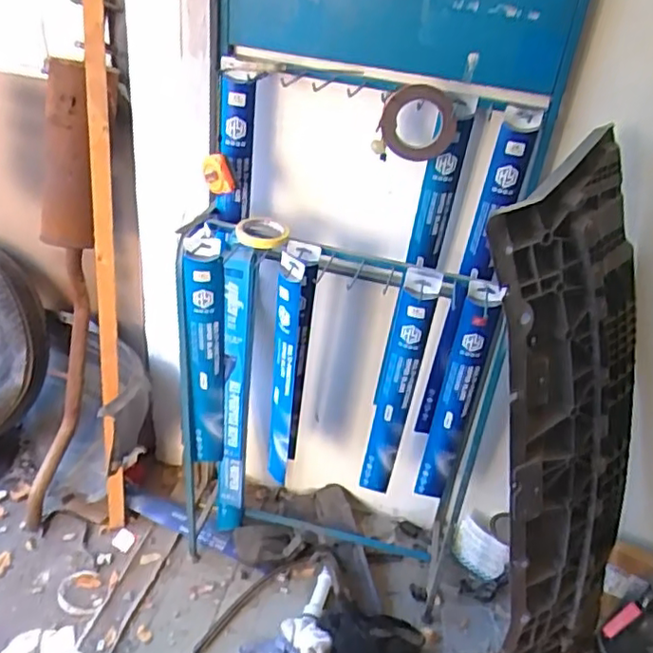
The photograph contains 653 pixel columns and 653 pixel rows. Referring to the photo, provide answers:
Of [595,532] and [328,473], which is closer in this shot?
[595,532]

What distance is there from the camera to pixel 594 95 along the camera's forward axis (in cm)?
109.1

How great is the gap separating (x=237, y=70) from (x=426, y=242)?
46.3 centimetres

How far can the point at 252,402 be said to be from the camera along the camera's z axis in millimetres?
1622

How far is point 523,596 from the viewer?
1271 mm

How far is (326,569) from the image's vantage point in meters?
1.52

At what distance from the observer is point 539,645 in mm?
1381

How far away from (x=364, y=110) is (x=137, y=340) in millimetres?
959

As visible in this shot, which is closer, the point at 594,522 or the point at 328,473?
the point at 594,522

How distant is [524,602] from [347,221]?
84.3 cm

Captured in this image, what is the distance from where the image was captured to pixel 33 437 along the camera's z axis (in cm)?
183.2

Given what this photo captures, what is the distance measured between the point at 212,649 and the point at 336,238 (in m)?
0.93

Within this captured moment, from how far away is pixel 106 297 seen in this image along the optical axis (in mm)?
1450

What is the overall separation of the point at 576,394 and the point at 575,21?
637 mm

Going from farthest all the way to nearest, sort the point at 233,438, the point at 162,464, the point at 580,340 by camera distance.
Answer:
the point at 162,464 → the point at 233,438 → the point at 580,340

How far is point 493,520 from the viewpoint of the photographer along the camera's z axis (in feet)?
5.20

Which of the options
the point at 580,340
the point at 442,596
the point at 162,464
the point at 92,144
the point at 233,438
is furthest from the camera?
the point at 162,464

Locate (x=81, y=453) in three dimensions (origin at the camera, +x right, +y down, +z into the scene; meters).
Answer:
(-0.625, 0.323, 1.619)

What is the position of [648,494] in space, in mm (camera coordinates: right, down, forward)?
(726, 380, 1432)

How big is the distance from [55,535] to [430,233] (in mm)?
1159

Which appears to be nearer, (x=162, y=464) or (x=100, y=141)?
(x=100, y=141)

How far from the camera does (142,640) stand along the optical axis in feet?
4.47

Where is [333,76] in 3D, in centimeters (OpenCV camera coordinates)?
(1.2, -43.7, 110.9)
